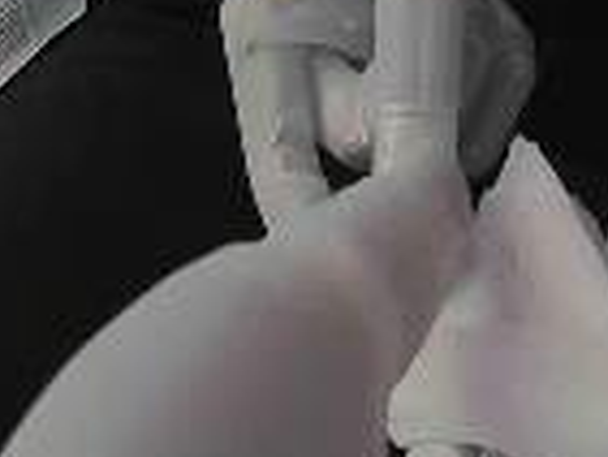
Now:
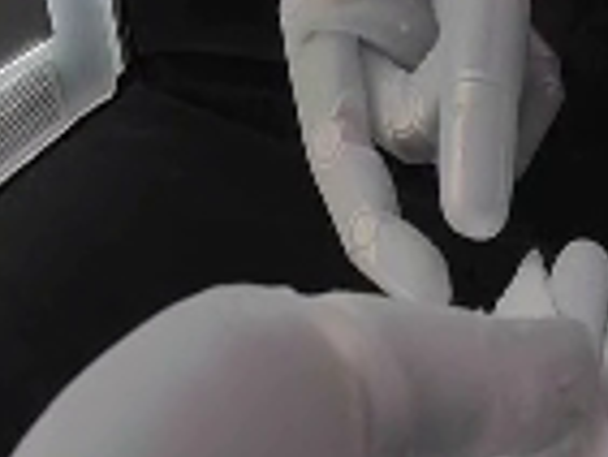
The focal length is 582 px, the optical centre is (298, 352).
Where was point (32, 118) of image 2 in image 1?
[2, 41]
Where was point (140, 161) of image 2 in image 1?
[113, 76]
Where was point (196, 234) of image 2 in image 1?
[173, 146]
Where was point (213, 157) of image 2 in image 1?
[188, 66]
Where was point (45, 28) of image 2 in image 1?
out of view
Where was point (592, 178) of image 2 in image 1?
[579, 73]
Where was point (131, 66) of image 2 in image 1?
out of view
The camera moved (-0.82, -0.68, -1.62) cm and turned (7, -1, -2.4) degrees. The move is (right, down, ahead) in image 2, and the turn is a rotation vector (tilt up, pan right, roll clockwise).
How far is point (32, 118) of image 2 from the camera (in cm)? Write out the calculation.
Match in image 1: (2, 41)
Lens distortion: too large to triangulate
Depth by eye ≈ 141.0 cm
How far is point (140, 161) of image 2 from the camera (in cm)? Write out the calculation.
Match in image 1: (113, 76)
Lens distortion: too large to triangulate
Depth by eye ≈ 132.7 cm
